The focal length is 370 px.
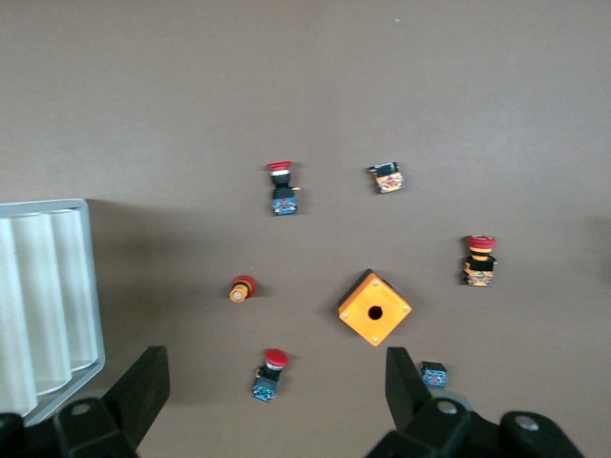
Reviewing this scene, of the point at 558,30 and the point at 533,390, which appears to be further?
the point at 533,390

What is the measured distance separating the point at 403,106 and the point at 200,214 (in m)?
0.35

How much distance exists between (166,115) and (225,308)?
0.31 meters

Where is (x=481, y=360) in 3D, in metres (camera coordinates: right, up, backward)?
(0.282, -0.207, -0.598)

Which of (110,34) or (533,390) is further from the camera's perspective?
(533,390)

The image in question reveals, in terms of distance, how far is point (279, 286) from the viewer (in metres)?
0.59

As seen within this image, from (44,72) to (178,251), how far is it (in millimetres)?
333

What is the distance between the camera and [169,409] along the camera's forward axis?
2.070ft

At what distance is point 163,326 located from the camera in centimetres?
60.8

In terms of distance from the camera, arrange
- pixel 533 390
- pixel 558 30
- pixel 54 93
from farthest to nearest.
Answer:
pixel 533 390, pixel 54 93, pixel 558 30

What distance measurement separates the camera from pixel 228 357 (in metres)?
0.61

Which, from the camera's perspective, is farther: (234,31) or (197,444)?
(197,444)

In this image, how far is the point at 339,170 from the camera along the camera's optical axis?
56.0 centimetres

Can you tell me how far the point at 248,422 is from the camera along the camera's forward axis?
62.9 centimetres

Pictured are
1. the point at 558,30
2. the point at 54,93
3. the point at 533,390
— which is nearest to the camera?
the point at 558,30

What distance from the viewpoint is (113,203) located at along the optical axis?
1.901 feet

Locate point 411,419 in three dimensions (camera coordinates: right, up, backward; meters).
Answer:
(0.029, -0.053, -0.104)

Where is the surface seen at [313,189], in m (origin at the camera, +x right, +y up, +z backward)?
(0.008, 0.067, -0.565)

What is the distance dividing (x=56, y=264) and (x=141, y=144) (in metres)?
0.21

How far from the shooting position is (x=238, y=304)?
1.961 ft

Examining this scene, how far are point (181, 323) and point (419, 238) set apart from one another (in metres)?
0.41

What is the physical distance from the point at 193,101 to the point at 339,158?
23.5 centimetres

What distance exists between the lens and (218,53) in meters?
0.54
